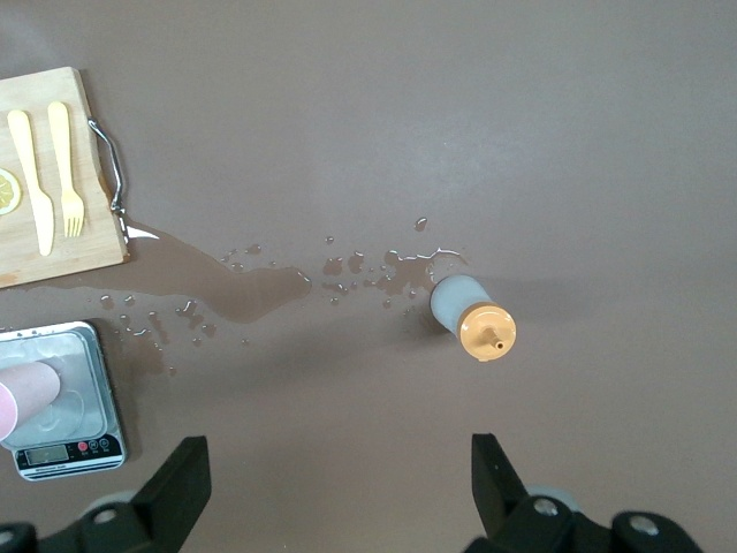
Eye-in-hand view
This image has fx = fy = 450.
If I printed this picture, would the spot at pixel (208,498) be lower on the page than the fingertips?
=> Yes
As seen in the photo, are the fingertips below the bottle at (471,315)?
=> Yes
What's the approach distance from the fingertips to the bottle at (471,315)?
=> About 25.4 centimetres
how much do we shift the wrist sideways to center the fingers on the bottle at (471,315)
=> Right 10.7 centimetres
